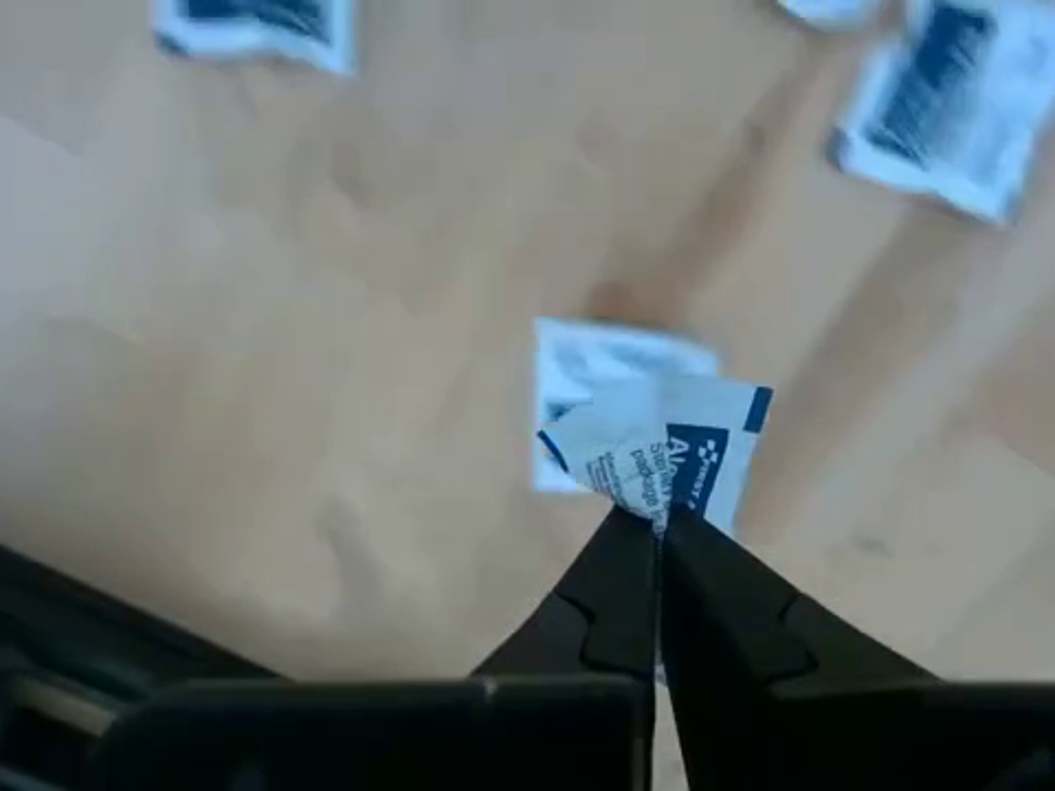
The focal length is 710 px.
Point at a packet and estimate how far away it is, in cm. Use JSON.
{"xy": [231, 31], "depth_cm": 16.4}
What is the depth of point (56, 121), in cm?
16.9
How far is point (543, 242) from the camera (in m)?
0.18
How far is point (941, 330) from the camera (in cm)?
18.8
